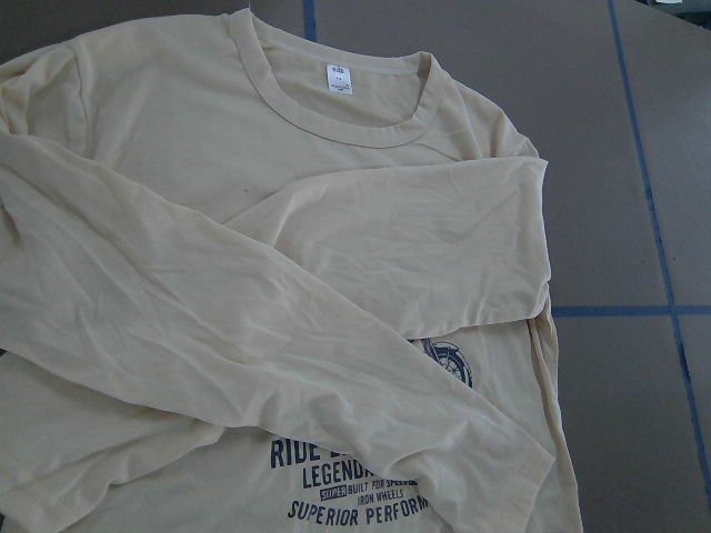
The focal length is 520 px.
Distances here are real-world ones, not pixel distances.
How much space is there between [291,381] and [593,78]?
49.0 centimetres

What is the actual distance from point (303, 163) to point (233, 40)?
0.105 metres

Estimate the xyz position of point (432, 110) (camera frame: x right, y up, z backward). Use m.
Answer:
(0.068, 0.141, -0.457)

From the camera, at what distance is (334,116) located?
411 millimetres

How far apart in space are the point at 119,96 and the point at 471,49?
328 mm

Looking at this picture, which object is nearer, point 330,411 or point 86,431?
point 86,431

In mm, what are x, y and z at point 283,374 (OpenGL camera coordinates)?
(-45, -66, -325)

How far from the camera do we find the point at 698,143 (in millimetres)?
645

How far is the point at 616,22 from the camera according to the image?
0.626m

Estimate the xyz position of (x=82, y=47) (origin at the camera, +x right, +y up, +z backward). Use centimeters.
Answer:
(-17.8, 14.5, -33.6)

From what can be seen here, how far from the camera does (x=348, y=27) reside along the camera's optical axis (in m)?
0.439

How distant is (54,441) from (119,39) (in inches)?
10.17

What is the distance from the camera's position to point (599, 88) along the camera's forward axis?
57.9cm

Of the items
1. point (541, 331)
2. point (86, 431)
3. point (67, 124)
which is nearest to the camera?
point (86, 431)

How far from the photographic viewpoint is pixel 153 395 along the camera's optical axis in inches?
11.53

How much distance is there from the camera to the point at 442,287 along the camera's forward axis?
0.413 m

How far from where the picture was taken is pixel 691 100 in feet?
2.174

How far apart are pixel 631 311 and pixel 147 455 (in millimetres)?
456

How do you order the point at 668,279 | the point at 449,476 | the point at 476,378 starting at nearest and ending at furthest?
1. the point at 449,476
2. the point at 476,378
3. the point at 668,279

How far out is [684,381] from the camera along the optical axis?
0.526 m

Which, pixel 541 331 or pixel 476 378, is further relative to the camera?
pixel 541 331

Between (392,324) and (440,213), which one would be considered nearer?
(392,324)

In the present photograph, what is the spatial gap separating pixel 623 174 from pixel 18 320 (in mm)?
568
